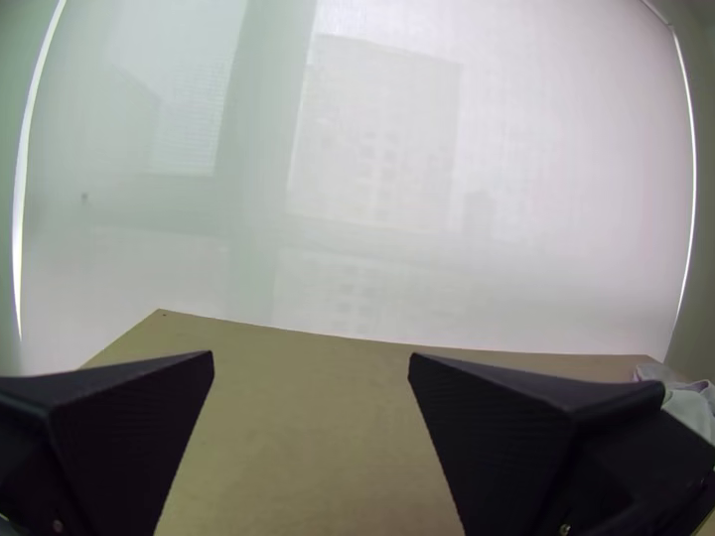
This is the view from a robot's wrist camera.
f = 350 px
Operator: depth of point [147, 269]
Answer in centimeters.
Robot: Close to 52 cm.
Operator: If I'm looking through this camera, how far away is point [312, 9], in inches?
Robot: I'd say 19 in.
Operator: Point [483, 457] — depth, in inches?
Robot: Looks like 3 in.
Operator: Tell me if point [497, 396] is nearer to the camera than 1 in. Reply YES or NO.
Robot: NO
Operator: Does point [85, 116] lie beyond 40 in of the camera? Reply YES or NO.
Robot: NO
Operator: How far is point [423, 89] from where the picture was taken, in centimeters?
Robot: 55 cm.
